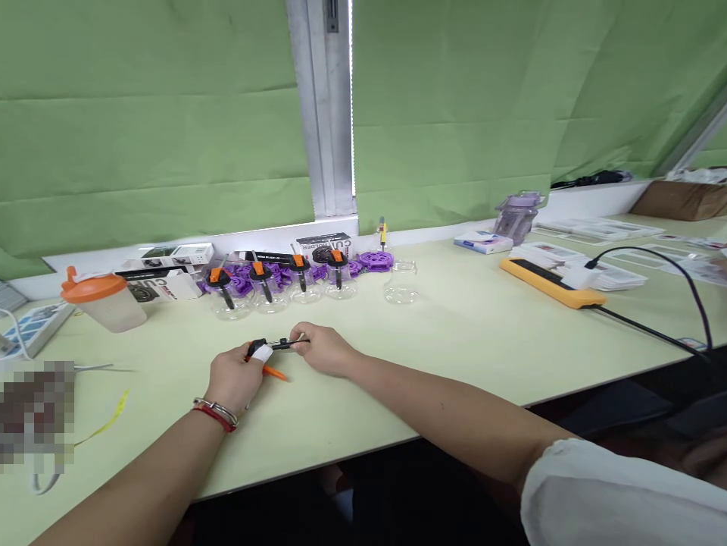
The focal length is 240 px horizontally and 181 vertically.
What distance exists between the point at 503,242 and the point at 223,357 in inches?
32.13

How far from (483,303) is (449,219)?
0.457m

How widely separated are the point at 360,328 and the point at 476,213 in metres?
0.703

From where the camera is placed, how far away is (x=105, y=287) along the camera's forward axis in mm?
371

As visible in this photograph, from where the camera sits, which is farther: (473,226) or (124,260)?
(473,226)

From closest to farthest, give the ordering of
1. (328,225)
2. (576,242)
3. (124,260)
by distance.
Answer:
(124,260) → (328,225) → (576,242)

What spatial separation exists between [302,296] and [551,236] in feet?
2.985

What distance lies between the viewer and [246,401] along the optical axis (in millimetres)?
272

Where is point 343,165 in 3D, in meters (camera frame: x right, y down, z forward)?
(-0.060, -0.400, 0.678)

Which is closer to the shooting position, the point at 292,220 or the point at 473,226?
the point at 292,220

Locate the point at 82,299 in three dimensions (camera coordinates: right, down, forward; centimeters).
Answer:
(-49.6, 6.4, 34.9)

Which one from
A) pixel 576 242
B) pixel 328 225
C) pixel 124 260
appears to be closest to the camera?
pixel 124 260

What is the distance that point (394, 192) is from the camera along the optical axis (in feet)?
2.387

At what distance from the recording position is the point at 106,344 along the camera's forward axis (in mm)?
380

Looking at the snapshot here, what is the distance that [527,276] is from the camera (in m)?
0.625

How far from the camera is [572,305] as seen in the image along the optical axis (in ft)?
1.745

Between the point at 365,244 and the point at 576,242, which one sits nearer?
the point at 365,244

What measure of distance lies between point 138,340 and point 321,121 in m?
0.764

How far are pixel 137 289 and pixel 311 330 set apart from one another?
0.446 meters

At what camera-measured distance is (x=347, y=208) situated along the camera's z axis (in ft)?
2.495

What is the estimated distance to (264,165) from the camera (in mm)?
498

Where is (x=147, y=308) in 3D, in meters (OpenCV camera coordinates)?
(-0.510, 0.113, 0.494)

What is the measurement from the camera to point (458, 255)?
782mm
